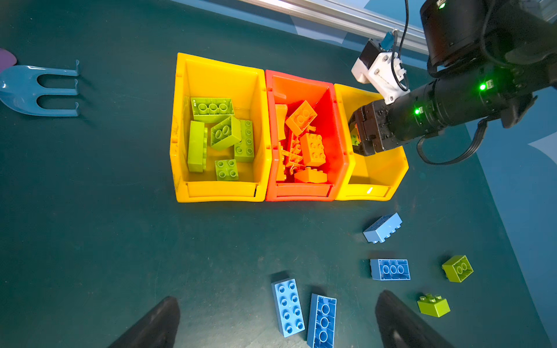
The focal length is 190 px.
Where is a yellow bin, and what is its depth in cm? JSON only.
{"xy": [206, 77], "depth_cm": 27.9}
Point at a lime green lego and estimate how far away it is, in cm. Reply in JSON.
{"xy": [198, 129], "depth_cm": 29.0}
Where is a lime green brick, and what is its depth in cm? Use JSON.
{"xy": [434, 305], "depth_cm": 32.8}
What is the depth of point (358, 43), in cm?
48.9
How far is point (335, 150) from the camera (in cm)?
30.0
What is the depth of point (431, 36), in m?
0.200
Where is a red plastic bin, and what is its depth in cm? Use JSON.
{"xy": [291, 90], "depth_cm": 31.4}
